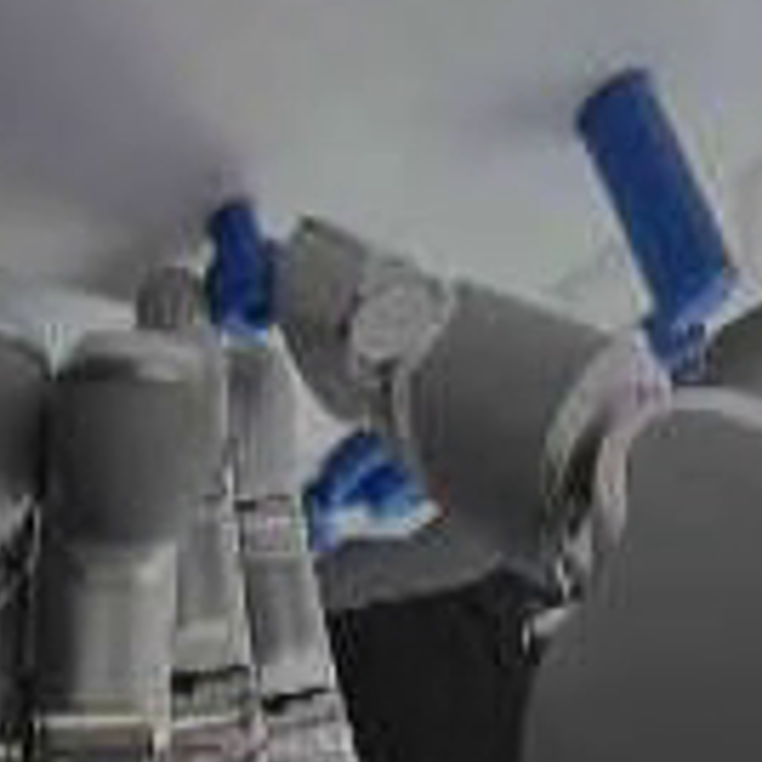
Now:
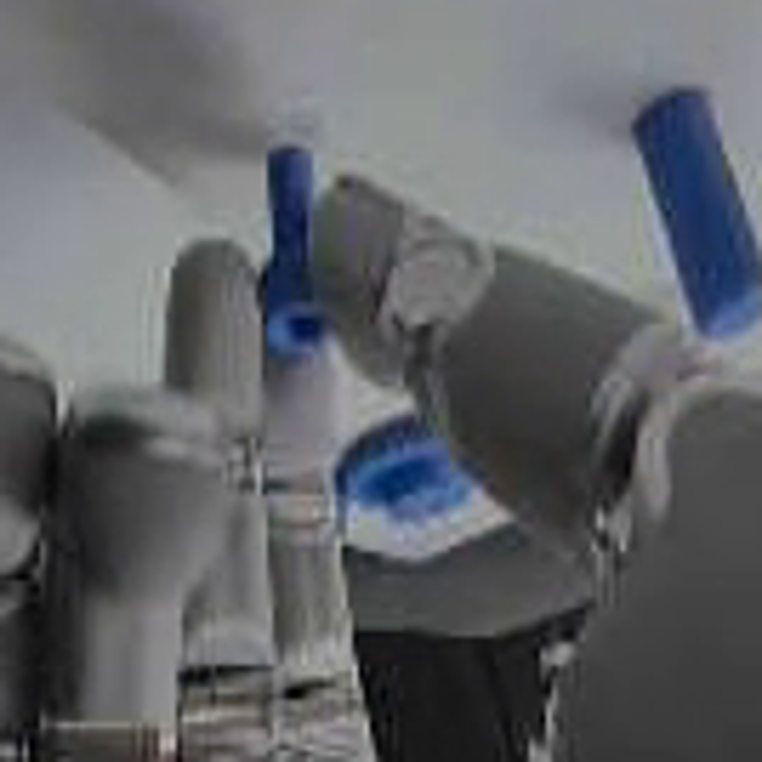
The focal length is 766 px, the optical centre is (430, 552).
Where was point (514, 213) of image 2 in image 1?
[468, 236]
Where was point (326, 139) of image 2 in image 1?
[265, 197]
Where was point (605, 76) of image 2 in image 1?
[544, 75]
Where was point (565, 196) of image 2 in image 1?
[514, 192]
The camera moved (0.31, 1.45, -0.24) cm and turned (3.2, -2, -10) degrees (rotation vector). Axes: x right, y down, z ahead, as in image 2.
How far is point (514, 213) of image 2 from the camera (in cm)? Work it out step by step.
Match in image 1: (468, 236)
Lens distortion: too large to triangulate
Depth by eye ≈ 16.2 cm
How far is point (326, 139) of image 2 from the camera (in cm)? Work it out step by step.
Match in image 1: (265, 197)
Lens distortion: too large to triangulate
Depth by eye ≈ 12.6 cm
